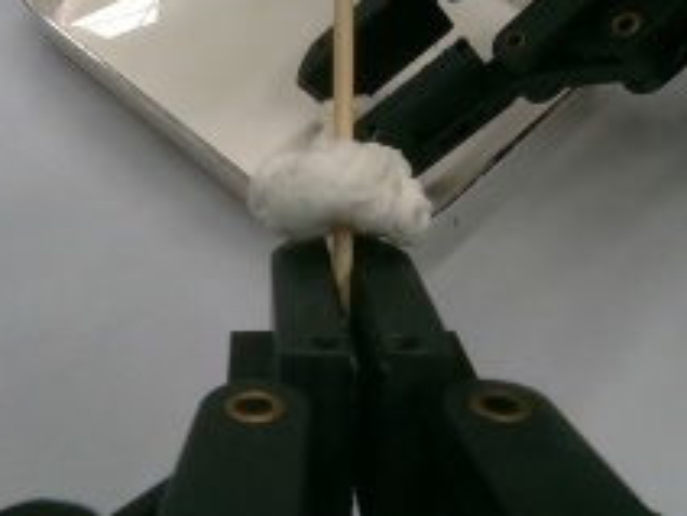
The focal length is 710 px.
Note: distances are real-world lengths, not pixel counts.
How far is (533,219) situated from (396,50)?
0.197 feet

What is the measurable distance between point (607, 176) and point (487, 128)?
38 mm

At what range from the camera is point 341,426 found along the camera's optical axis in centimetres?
7.4

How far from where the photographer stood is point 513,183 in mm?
209

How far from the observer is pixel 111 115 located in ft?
0.640

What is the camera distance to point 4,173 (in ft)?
0.577

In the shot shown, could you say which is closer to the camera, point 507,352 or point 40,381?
point 40,381

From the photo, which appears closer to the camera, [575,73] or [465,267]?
[575,73]

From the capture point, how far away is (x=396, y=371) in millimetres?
70

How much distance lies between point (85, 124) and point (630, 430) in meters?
0.159

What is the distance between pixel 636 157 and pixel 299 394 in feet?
0.616

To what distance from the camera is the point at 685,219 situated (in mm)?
214

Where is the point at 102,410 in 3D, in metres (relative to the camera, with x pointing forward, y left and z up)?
(0.145, 0.052, -0.032)

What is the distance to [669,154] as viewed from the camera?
22.9 cm

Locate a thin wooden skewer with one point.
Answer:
(341, 30)

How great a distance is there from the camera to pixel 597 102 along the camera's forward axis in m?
0.238

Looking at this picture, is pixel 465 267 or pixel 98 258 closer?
pixel 98 258

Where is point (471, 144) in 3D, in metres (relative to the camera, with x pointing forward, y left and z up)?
(0.213, -0.037, 0.033)
